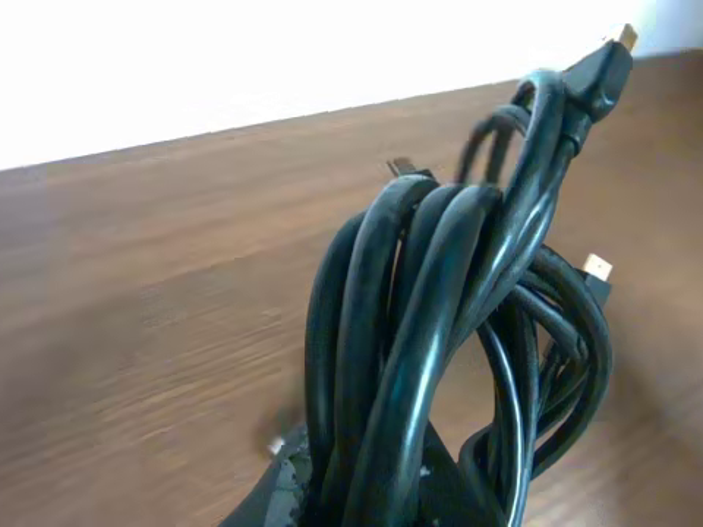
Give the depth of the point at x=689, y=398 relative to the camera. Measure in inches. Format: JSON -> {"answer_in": 15}
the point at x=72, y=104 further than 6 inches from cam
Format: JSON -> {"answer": true}
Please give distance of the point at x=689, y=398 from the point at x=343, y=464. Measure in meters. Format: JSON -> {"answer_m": 0.41}
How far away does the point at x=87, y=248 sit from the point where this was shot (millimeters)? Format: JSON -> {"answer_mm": 364}
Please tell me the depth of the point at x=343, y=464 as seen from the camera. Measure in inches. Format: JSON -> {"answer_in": 3}
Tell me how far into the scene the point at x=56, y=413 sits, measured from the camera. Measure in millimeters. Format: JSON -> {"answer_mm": 293}
